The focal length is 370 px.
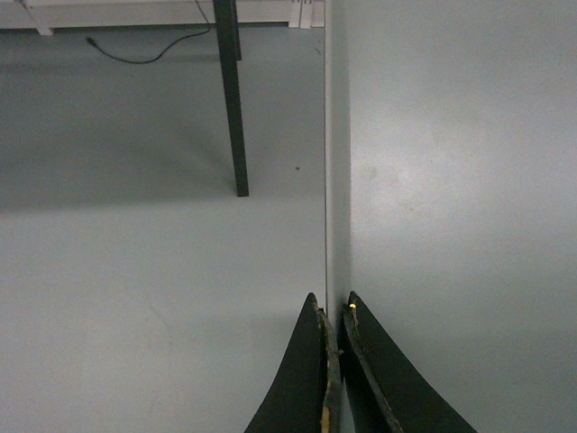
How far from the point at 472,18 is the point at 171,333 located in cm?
93.3

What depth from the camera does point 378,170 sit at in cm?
12.3

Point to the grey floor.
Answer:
(136,270)

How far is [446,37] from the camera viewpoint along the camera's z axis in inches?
5.08

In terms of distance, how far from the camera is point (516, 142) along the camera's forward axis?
116mm

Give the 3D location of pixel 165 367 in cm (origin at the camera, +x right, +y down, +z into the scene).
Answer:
(-31.4, 34.7, 88.2)

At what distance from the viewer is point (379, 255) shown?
11.6cm

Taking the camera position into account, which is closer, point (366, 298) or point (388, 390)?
point (388, 390)

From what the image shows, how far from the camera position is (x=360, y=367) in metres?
0.08

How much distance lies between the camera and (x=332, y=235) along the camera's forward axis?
4.13 inches

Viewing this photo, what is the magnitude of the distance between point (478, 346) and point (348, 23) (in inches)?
4.32

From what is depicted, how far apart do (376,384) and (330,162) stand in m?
0.06

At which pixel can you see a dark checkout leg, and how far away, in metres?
(232, 98), 0.852 metres

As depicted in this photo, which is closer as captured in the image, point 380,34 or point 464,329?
point 464,329

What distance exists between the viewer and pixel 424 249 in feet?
0.37

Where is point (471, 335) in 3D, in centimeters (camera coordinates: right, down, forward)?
(5.0, 3.1, 10.3)

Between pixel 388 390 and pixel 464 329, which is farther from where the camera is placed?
pixel 464 329

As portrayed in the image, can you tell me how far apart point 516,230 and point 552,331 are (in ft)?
0.10

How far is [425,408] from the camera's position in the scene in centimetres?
6.5
